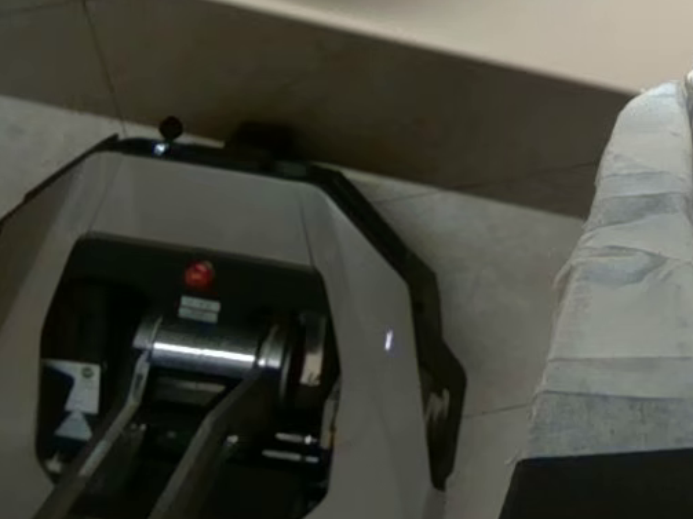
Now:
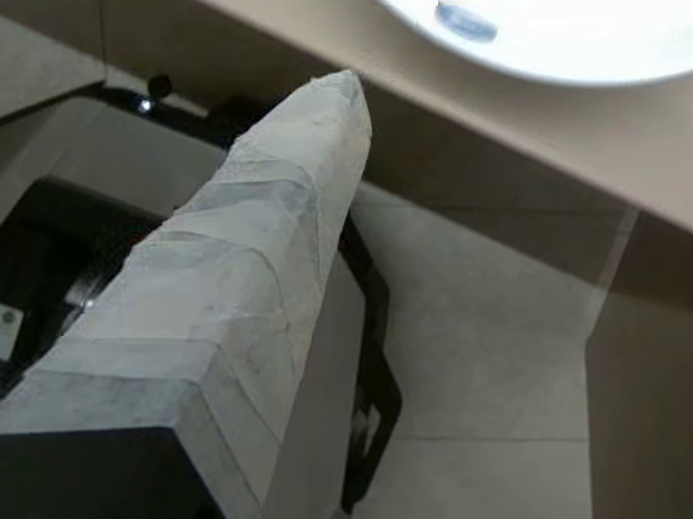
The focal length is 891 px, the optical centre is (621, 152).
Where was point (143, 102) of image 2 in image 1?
[158, 145]
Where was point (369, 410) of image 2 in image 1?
[442, 392]
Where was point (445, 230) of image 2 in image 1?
[475, 207]
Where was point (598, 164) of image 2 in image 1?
[450, 32]
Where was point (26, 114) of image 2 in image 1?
[54, 181]
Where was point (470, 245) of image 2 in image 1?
[502, 217]
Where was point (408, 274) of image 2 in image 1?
[451, 257]
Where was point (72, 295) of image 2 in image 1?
[138, 340]
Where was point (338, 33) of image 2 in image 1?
out of view
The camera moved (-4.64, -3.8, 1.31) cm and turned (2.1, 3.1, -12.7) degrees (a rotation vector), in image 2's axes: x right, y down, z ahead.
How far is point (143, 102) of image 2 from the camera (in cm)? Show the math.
In image 1: (158, 145)
Lens distortion: small
With the camera's turn undone = (158, 145) rotated by (-2.1, -3.1, 12.7) degrees = (106, 68)
Parallax in x = 106 - 143 = -37 px
Pixels from centre = 106 - 621 = -515 px
Depth = (focal length × move right - pixels from centre × move ahead) / parallax = (891 × (-4.64) - (-515) × 1.31) / (-37) = (-4134.24 - (-674.65)) / (-37) = -3459.59 / (-37) = 93.5 cm
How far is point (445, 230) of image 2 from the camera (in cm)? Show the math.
In image 1: (475, 207)
Lens distortion: small
With the camera's turn undone = (475, 207) rotated by (-2.1, -3.1, 12.7) degrees = (413, 201)
Parallax in x = 413 - 445 = -32 px
Pixels from centre = 413 - 621 = -208 px
Depth = (focal length × move right - pixels from centre × move ahead) / parallax = (891 × (-4.64) - (-208) × 1.31) / (-32) = (-4134.24 - (-272.48)) / (-32) = -3861.76 / (-32) = 120.7 cm
